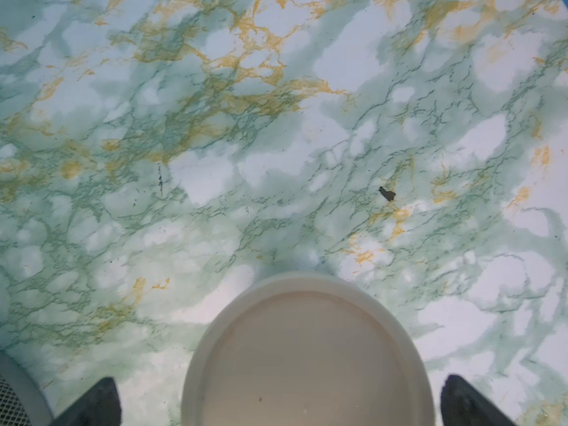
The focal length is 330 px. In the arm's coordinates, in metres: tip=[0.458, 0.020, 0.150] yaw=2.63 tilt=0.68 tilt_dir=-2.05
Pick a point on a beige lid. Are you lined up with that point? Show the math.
Beige lid: pixel (309, 389)
Spot straight below the gripper: (273, 383)
Error right in the picture ≈ 0.011 m
Error up in the picture ≈ -0.002 m
Picture right, in the arm's axes = (cos(yaw), sin(yaw)) = (cos(2.63), sin(2.63)) = (-0.872, 0.490)
Picture up, in the arm's axes = (-sin(yaw), cos(yaw)) = (-0.490, -0.872)
Move = error right * picture right + error up * picture up = 0.011 * (-0.872, 0.490) + (-0.002) * (-0.490, -0.872) = (-0.009, 0.007) m
New position = tip + move = (0.458, 0.020) + (-0.009, 0.007) = (0.449, 0.027) m
Length of the move = sqrt((-0.009)^2 + 0.007^2) = 0.011 m
Lined up (within 0.02 m)? 0.011 < 0.02, so yes
